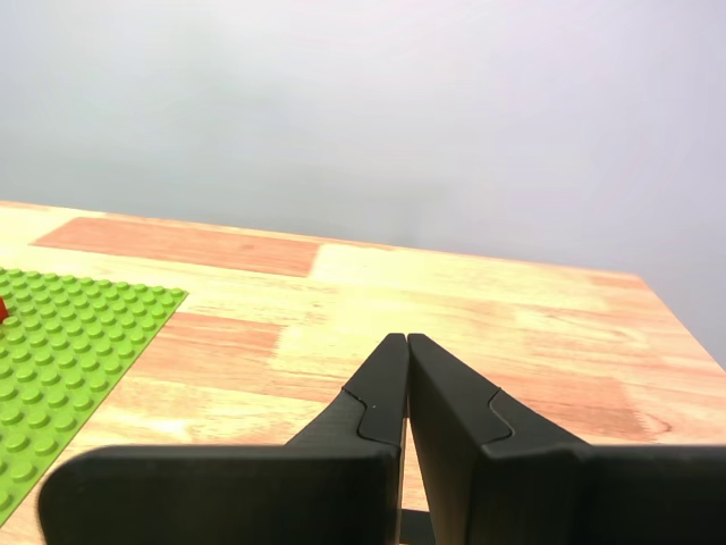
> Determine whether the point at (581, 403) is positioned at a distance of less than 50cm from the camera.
yes
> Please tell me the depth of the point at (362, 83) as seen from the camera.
Looks like 91.3cm.
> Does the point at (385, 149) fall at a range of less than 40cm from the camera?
no
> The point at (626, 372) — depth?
It's roughly 35.5cm from the lens.
